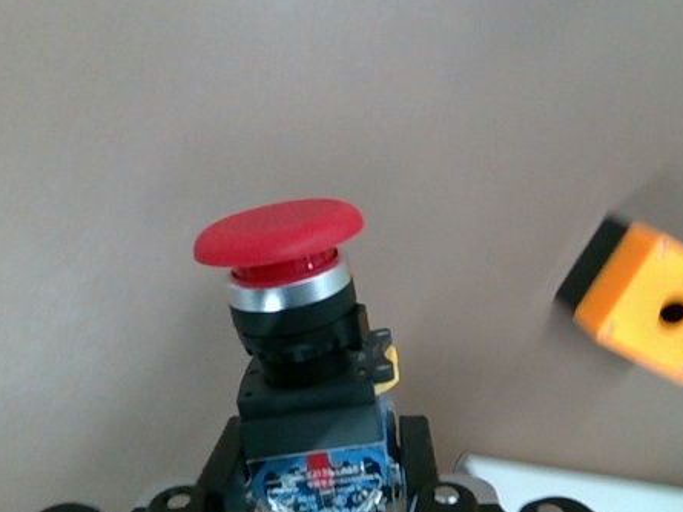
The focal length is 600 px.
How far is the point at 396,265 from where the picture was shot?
40.0 centimetres

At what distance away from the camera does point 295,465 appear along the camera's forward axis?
140mm

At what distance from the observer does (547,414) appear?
0.447 m

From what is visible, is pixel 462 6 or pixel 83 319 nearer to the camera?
pixel 462 6

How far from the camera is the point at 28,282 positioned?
38.2cm

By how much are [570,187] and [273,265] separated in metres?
0.314

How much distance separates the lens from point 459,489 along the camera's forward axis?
11.8 cm

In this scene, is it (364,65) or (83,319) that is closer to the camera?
(364,65)

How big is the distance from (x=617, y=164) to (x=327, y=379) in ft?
1.078

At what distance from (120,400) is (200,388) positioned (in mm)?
54

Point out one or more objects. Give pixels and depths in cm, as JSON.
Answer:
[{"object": "red button", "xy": [287, 267], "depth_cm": 13.5}]

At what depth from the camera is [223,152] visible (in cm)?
36.7

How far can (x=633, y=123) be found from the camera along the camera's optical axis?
38.3 centimetres

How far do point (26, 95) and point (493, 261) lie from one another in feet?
1.015

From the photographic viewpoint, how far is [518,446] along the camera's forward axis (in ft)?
1.489

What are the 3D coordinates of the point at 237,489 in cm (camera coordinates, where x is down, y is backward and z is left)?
(5.3, -13.7, 2.3)

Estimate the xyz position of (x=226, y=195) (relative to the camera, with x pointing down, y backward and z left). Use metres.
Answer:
(-0.038, -0.376, 0.072)
